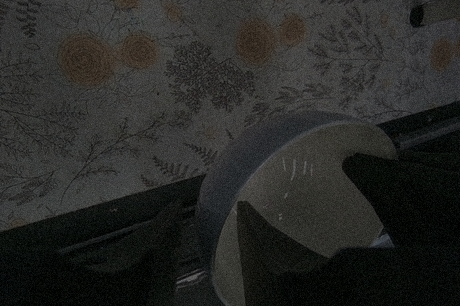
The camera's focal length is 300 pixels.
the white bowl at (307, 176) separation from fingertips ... 70 millimetres
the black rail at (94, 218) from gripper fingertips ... 148 millimetres
